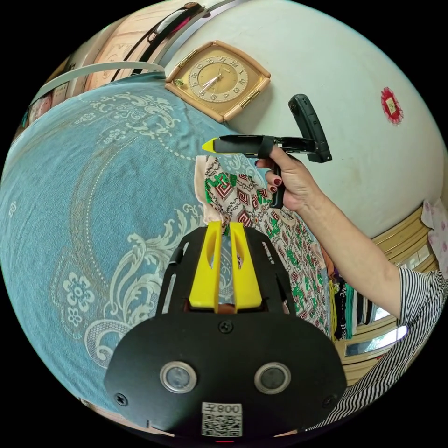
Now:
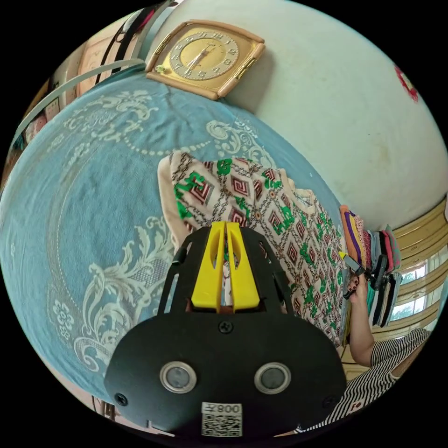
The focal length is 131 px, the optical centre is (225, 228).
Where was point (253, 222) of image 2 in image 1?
[253, 225]
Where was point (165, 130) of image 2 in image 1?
[189, 141]
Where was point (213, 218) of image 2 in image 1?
[227, 212]
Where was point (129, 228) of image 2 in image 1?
[170, 209]
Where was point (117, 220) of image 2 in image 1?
[158, 200]
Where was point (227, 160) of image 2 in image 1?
[233, 175]
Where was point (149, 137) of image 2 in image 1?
[178, 143]
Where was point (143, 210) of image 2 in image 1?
[180, 198]
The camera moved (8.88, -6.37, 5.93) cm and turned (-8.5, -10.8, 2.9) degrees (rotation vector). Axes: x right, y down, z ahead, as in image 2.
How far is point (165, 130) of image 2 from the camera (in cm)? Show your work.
Same point in image 1: (189, 141)
Lens distortion: too large to triangulate
Estimated depth ~ 25.5 cm
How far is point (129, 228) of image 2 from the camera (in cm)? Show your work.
Same point in image 1: (170, 209)
Lens distortion: too large to triangulate
Estimated depth ~ 17.1 cm
